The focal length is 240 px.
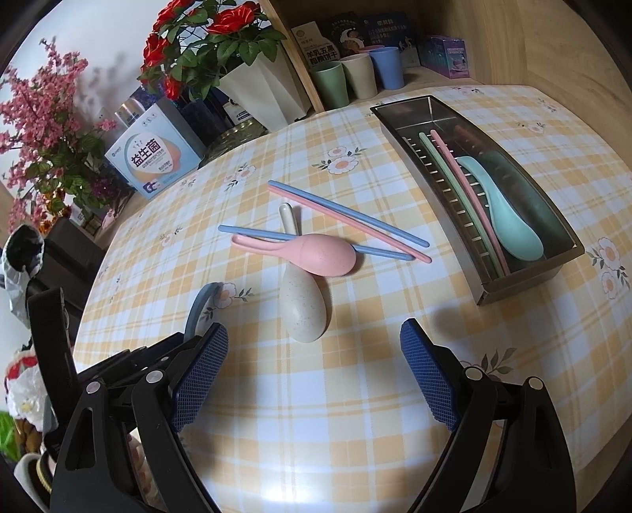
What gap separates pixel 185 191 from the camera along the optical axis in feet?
1.502

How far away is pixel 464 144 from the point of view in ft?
0.722

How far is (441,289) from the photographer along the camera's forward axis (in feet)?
0.531

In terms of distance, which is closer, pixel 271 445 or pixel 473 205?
pixel 271 445

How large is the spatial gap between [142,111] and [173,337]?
2.424ft

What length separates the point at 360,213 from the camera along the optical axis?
0.737 feet

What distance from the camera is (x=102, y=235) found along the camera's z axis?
0.802 metres

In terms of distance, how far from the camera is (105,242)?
0.721 m

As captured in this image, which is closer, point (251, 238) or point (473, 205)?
point (473, 205)

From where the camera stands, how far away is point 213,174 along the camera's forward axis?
0.440 m

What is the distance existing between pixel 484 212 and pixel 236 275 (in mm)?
253

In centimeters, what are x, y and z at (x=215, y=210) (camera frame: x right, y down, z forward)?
(-14.8, -8.1, 34.9)

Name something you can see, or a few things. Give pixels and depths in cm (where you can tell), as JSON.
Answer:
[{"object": "steel tray", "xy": [525, 282]}, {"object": "checked desk", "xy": [356, 414], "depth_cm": 13.7}, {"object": "pink spoon", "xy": [316, 252], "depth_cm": 19.5}, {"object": "cream spoon", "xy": [302, 303], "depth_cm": 18.1}, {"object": "mint spoon", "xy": [510, 220], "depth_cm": 14.6}]

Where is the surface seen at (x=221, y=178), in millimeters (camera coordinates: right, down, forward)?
(-167, -157, 411)

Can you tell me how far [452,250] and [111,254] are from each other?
731mm

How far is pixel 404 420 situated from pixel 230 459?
0.139 m

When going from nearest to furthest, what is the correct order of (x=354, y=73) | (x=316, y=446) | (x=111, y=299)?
(x=316, y=446)
(x=111, y=299)
(x=354, y=73)

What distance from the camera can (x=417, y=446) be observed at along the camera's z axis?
109mm
